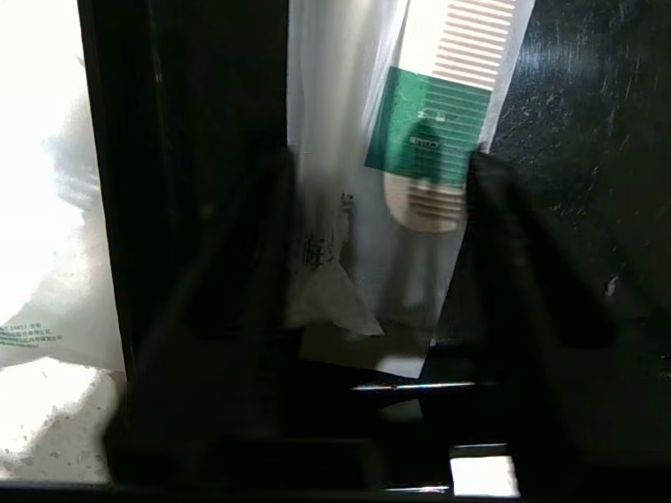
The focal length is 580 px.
Ignore everything else; how wide is the green label @ (434, 107)?
Close to 2.8 cm.

What depth would a depth sensor at the camera report for the green label @ (434, 107)?
15.8 cm from the camera.

